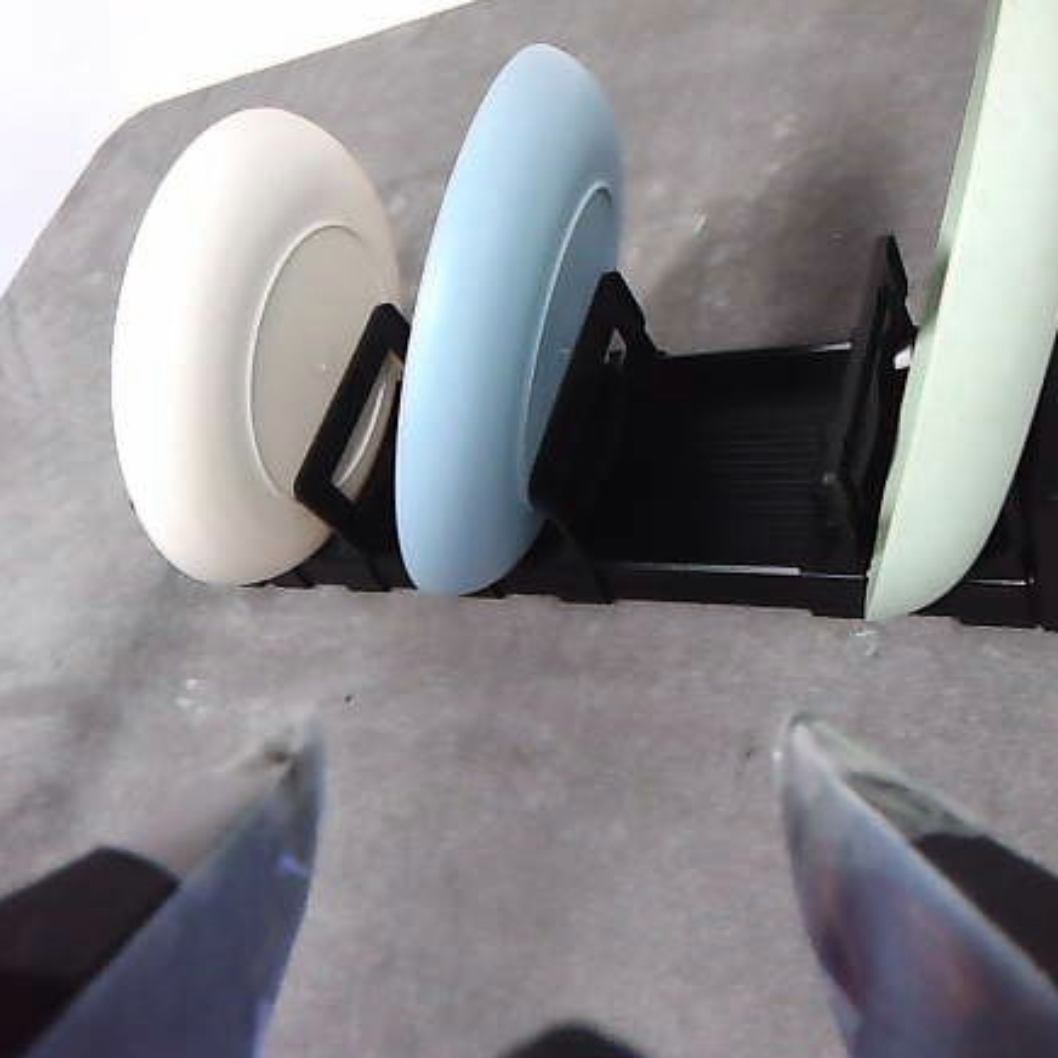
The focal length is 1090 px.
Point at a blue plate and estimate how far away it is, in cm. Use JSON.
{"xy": [527, 229], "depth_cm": 32.0}
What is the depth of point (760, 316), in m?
0.486
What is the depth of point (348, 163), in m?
0.467
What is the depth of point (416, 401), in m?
0.314
